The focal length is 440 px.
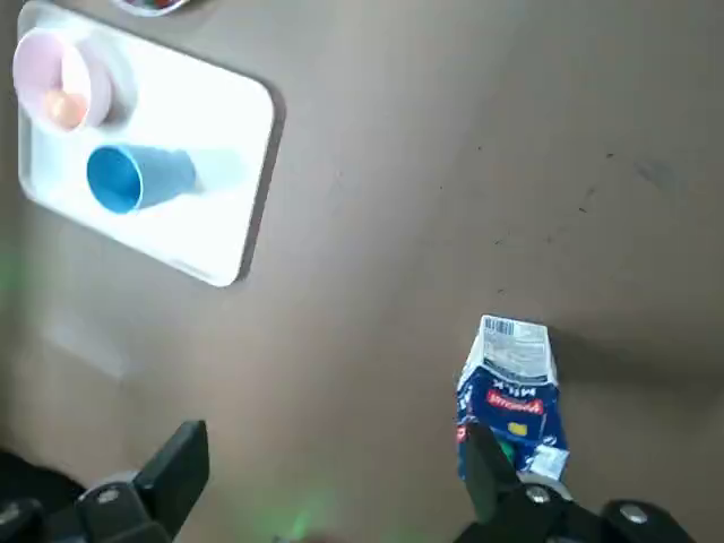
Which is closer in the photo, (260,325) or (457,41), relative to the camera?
(457,41)

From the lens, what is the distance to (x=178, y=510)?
121 millimetres

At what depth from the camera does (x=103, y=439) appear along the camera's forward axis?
2.555ft

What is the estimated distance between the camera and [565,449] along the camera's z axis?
31.0cm

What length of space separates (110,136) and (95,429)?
52.2cm

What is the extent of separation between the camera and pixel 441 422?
0.561 meters

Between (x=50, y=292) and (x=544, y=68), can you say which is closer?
(x=544, y=68)

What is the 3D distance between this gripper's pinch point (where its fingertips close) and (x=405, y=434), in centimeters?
46.1

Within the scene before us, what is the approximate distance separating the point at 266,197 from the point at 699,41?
45.2cm

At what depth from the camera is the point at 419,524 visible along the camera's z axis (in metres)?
0.621

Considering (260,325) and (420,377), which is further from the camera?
(260,325)

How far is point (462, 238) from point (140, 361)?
0.537 meters

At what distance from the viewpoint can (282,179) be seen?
526mm

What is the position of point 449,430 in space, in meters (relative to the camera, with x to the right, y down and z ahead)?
(0.110, 0.202, 0.560)

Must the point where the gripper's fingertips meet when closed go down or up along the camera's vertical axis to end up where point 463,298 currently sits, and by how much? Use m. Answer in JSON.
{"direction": "up", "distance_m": 0.026}

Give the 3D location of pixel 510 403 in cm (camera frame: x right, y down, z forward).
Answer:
(12.2, 10.8, 36.1)

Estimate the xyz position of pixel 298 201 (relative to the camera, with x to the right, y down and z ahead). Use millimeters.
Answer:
(-79, -86, 529)

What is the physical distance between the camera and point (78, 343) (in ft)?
2.371

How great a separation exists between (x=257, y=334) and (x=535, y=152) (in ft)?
1.365

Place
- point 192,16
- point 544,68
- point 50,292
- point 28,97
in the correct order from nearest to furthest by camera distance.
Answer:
point 544,68
point 192,16
point 28,97
point 50,292

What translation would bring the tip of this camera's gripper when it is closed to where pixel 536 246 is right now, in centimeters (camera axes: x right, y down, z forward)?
(19.2, -8.4, 30.8)

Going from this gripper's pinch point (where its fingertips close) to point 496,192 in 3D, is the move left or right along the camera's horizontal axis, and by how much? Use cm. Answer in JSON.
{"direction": "right", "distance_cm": 14.8}

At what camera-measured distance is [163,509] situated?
0.112 metres

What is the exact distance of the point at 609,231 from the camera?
43.8 cm

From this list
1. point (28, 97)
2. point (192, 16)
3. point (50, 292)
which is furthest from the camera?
point (50, 292)

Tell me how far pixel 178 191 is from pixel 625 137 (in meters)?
0.494

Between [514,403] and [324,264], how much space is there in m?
0.278
